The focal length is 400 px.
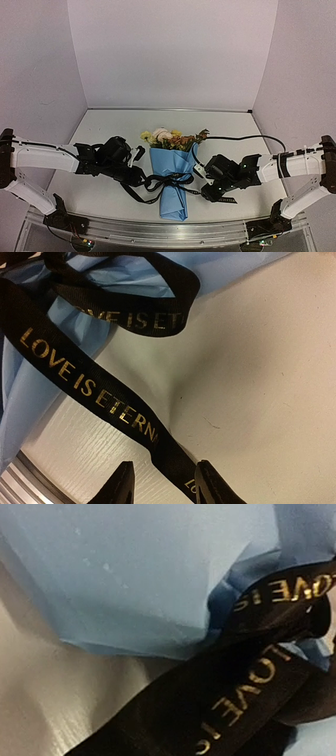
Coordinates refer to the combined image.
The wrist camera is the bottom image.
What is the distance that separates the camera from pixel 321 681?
0.14 m

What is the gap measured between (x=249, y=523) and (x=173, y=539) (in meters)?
0.03

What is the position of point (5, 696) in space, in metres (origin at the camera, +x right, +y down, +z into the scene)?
(-0.069, 0.027, 0.159)

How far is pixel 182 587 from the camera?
0.13 meters

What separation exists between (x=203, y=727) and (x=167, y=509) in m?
0.07

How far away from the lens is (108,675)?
18.4 centimetres

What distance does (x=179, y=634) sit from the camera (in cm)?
13.9

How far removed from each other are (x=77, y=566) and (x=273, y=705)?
79 millimetres

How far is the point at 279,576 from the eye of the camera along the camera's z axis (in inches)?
5.90

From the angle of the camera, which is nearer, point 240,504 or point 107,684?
point 240,504

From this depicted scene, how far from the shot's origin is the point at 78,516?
11.7cm

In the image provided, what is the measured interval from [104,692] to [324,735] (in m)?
0.10

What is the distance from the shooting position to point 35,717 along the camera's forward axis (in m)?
0.16

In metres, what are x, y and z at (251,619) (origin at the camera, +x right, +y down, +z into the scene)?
(0.030, -0.004, 0.145)

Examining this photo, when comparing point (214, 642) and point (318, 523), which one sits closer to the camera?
point (214, 642)

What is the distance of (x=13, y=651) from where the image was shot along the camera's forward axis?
16.4 cm

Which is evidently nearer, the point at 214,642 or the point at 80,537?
the point at 80,537

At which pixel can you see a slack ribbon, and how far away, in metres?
(201, 718), 0.129 metres
